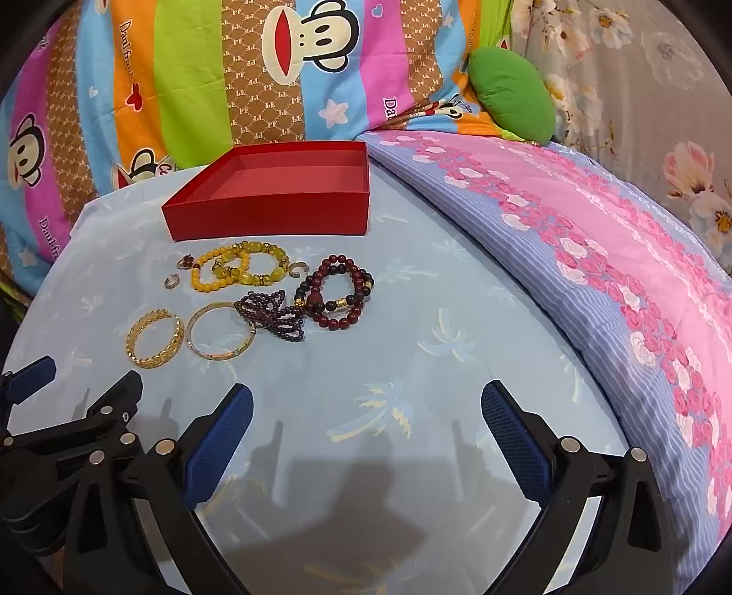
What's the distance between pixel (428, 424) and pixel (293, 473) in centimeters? 8.4cm
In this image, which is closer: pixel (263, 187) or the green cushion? pixel (263, 187)
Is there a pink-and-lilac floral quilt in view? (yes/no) yes
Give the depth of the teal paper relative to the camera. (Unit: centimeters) This photo doesn't show any teal paper.
